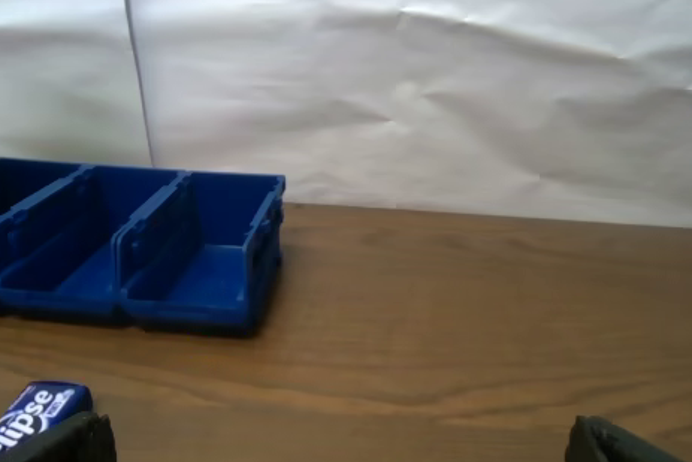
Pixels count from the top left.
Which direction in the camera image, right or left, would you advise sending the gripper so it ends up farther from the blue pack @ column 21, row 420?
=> right
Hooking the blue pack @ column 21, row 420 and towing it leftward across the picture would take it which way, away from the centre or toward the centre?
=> away from the centre
